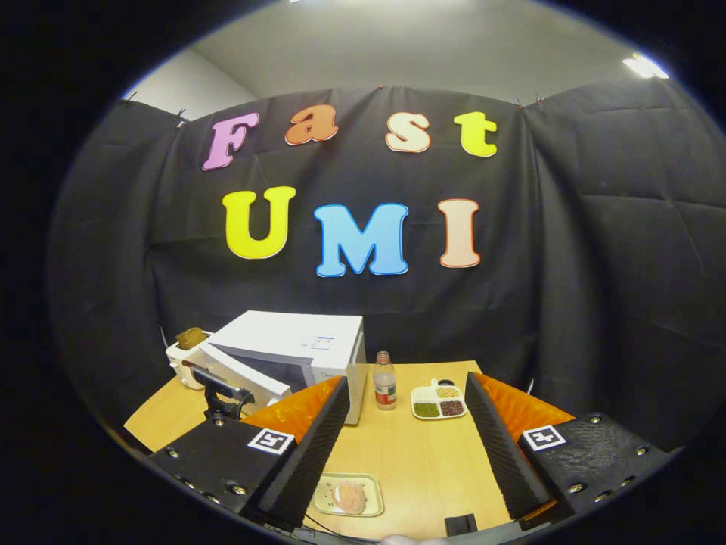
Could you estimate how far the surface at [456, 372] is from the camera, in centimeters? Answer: Depth: 72.9 cm.
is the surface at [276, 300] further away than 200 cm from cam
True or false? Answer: false
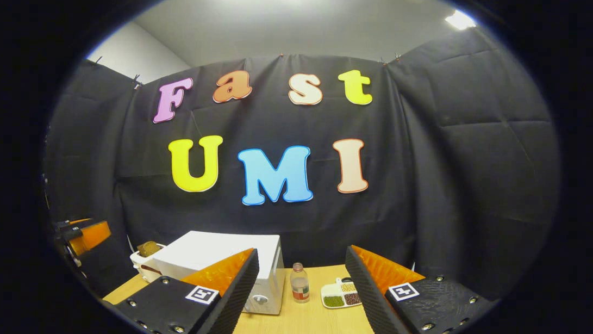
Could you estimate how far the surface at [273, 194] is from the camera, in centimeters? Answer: Depth: 79.9 cm.
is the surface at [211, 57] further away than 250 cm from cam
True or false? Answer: false
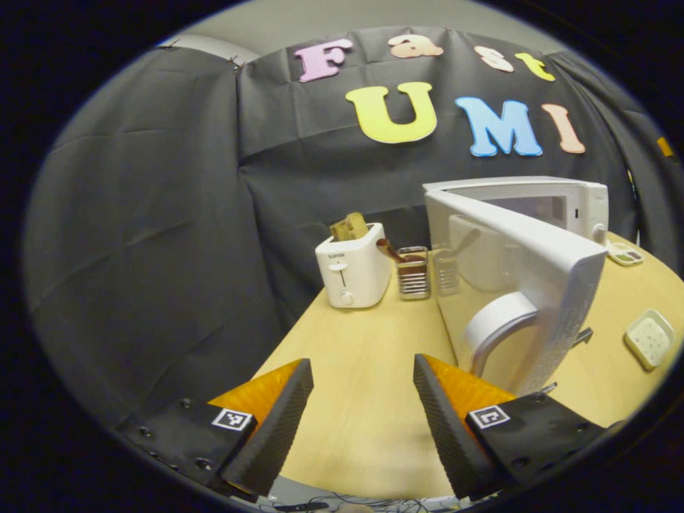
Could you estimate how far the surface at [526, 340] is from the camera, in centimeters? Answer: Depth: 9.3 cm.
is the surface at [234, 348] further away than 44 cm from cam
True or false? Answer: true
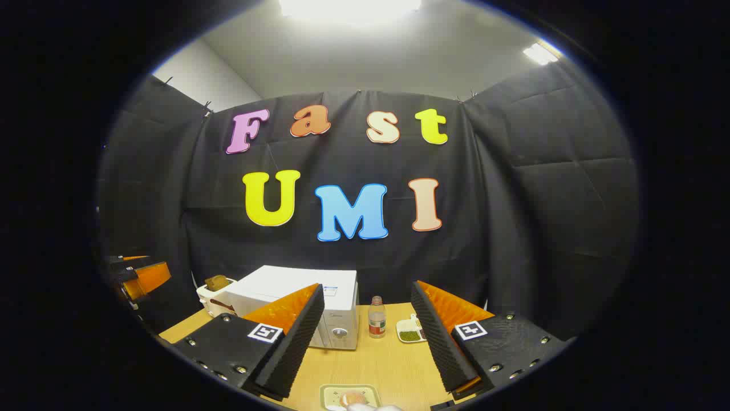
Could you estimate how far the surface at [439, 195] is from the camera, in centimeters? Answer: Depth: 90.1 cm.
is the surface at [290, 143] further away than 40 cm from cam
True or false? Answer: true
